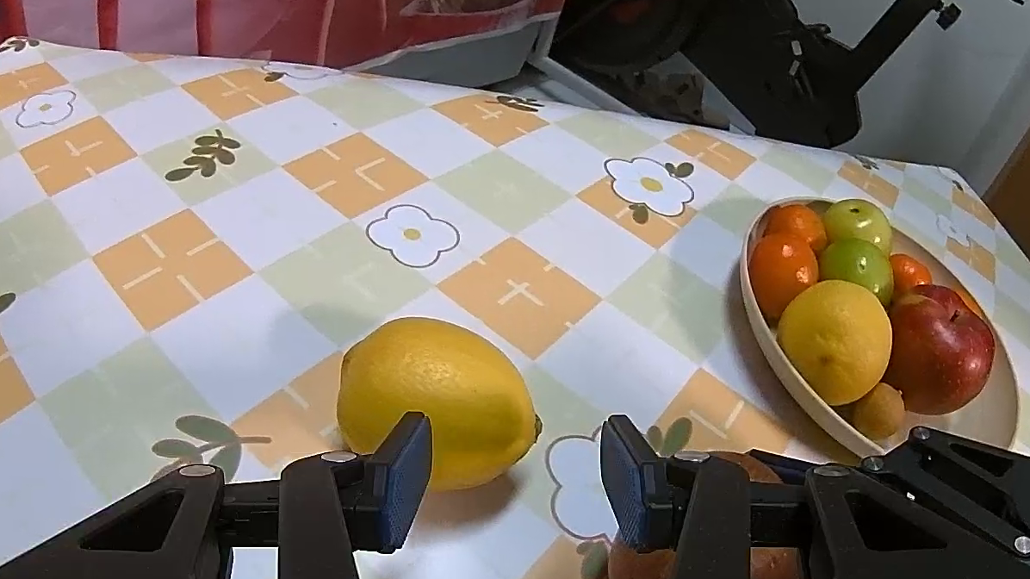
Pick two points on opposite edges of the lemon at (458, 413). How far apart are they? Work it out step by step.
Physical span ~ 6.5 cm
Edges: (343, 356), (528, 449)
Span in pixels = sqrt((528 - 343)**2 + (449 - 356)**2) = 207 px
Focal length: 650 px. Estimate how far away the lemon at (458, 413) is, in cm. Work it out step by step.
Distance = focal length * physical span / span in pixels = 650 * 6.5 / 207 = 20.4 cm
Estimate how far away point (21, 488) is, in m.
0.169
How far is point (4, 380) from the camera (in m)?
0.193
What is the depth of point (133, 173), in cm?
28.8
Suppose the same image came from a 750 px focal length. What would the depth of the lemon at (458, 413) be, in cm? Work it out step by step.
Distance = focal length * physical span / span in pixels = 750 * 6.5 / 207 = 23.6 cm
